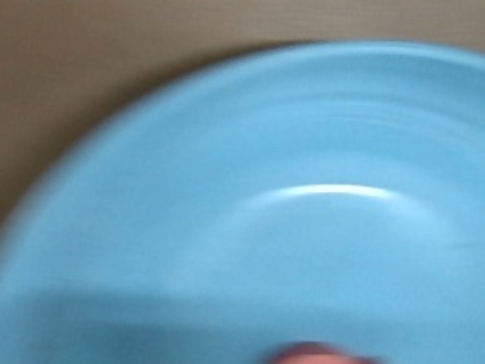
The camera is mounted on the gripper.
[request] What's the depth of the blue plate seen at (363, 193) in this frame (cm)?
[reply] 20.2 centimeters
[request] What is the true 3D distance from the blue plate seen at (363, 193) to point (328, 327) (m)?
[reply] 0.039 meters
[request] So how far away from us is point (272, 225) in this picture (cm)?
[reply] 19.9 centimeters
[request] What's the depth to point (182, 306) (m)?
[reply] 0.199 meters
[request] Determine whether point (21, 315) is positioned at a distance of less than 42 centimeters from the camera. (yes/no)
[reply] yes
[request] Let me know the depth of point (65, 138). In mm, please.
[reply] 188 millimeters
